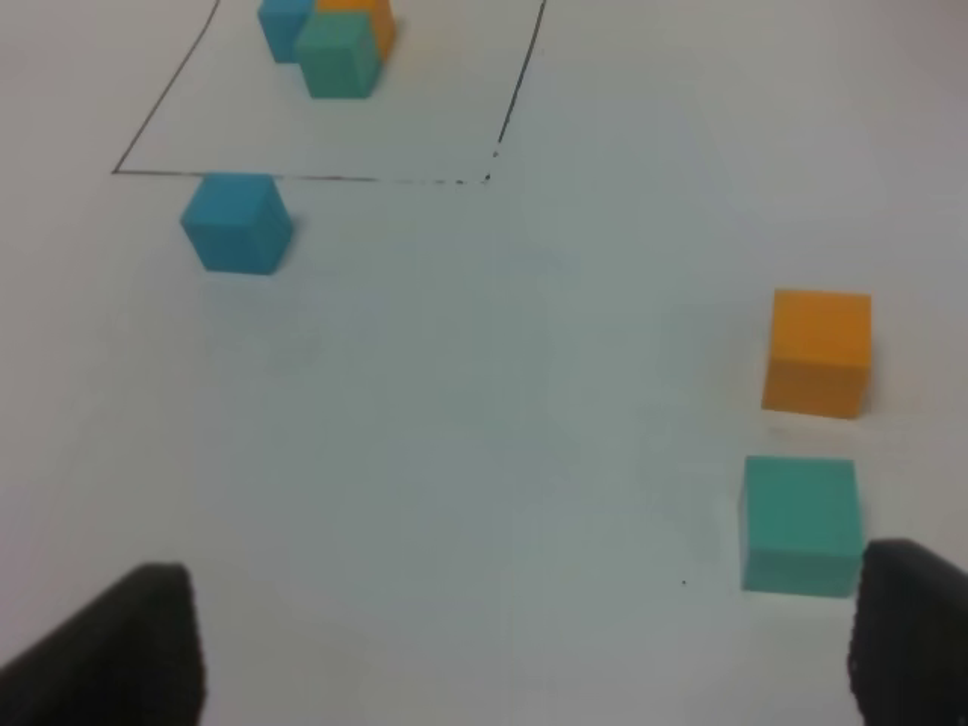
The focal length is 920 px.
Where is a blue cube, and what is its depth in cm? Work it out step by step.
Position in the image: (236, 221)
Opposite edges: (180, 222), (292, 225)
Size in the image = sqrt((292 - 180)^2 + (225 - 222)^2) = 112 px
Actual size: about 6.1 cm
Distance from the camera = focal length * actual size / size in the image = 920 * 6.1 / 112 = 50.1 cm
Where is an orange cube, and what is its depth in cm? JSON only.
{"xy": [819, 350], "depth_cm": 39.0}
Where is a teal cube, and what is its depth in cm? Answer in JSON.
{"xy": [800, 525], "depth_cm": 34.5}
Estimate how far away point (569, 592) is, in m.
0.373
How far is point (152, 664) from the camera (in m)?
0.104
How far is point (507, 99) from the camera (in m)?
0.584
